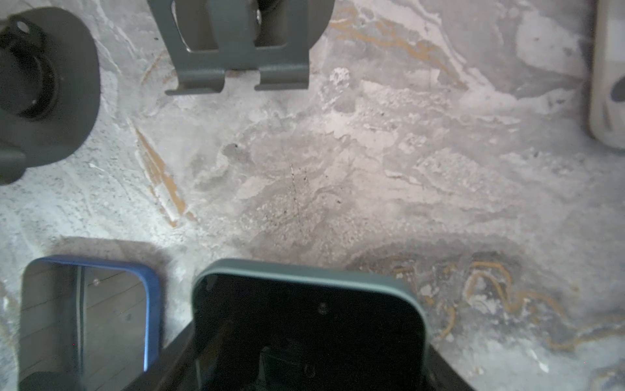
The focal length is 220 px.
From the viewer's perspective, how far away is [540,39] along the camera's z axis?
3.67 inches

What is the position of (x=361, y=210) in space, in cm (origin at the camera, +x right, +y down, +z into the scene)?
(2.9, 0.8, 10.0)

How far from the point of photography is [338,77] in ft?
0.337

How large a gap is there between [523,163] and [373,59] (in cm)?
7.7

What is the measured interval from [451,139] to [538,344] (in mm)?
86

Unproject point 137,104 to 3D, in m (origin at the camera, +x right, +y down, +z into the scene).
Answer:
(-0.084, -0.043, 0.115)

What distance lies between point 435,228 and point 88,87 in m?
0.188

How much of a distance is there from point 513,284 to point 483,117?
0.068m

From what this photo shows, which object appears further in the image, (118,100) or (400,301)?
(118,100)

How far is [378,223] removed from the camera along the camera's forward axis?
9.9cm

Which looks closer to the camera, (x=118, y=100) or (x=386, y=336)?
(x=386, y=336)

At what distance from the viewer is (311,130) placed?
0.340 ft

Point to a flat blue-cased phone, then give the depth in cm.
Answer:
(88, 311), 10.9 cm

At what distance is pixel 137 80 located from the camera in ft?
0.379

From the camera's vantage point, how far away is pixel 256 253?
105 mm

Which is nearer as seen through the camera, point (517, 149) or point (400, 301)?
point (400, 301)

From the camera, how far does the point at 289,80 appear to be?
0.302 feet

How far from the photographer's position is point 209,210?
0.109 m

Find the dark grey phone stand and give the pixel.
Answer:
(237, 44)
